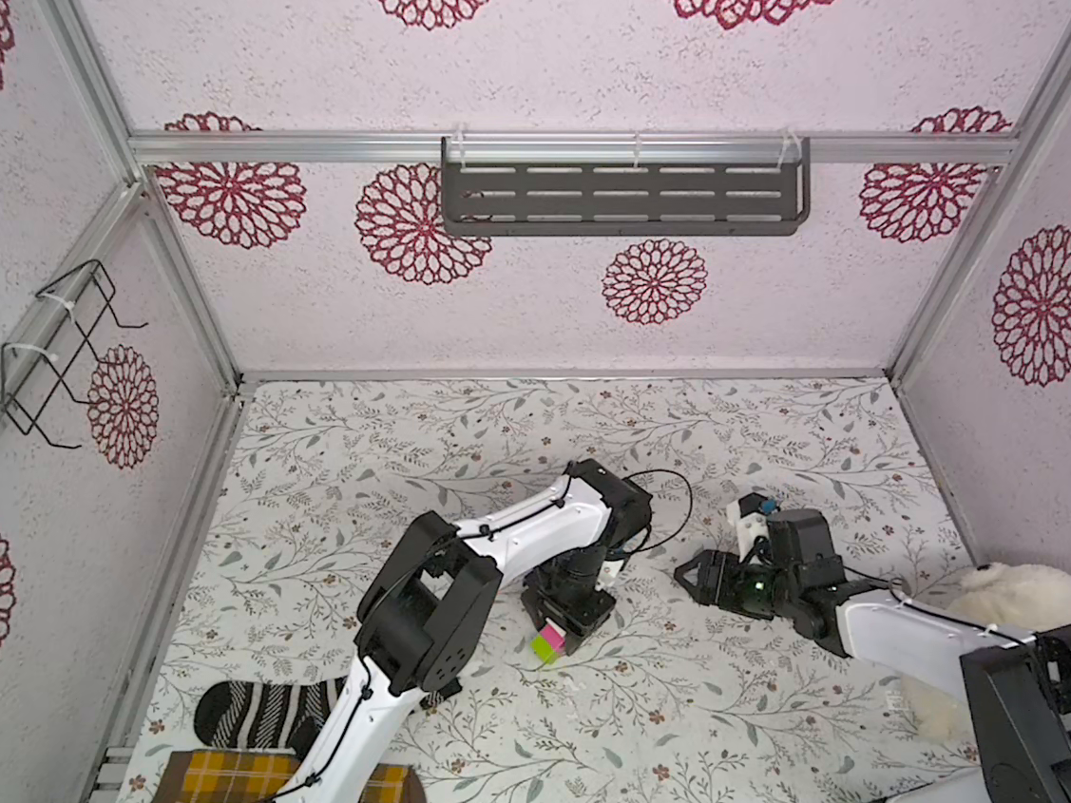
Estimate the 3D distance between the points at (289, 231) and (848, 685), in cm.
100.1
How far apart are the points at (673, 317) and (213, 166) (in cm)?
73.9
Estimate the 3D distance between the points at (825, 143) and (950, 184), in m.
0.224
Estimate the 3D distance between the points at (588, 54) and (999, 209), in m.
0.625
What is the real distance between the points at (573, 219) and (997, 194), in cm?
59.7
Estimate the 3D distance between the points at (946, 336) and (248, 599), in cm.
115.6
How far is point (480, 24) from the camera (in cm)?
84.1
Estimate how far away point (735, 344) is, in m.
1.255
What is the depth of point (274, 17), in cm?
84.0
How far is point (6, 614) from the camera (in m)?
0.761
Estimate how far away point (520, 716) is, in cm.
87.0
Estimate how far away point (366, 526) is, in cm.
104.5
